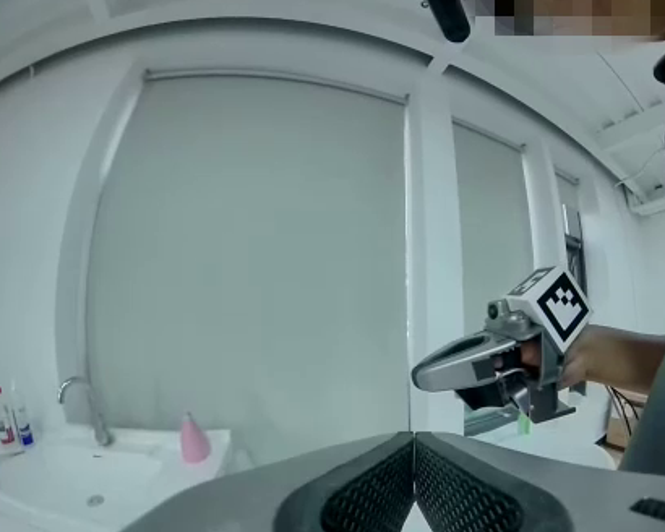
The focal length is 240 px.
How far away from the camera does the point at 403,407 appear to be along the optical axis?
1.052m

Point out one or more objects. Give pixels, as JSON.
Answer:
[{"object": "white sink counter", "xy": [64, 487]}]

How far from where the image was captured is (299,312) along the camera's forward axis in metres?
1.094

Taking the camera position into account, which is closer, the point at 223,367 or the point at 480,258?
the point at 223,367

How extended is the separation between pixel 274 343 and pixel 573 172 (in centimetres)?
276.2

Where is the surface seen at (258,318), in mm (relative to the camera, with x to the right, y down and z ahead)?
(-322, 217, 1065)

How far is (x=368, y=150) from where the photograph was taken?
51.89 inches

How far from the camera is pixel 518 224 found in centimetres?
137.3

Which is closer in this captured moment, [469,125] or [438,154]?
[438,154]

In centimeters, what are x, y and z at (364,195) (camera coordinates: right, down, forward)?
(15.0, -36.2, 126.0)

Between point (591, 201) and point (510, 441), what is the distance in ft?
7.366

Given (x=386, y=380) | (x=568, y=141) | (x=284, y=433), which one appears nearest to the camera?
(x=284, y=433)

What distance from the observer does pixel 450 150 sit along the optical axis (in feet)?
3.940

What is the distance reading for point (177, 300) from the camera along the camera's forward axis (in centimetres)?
103.0

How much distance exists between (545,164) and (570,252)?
905mm

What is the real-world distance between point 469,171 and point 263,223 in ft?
4.052

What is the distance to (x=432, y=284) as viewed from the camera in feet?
3.372

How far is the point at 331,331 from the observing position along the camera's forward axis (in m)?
1.094
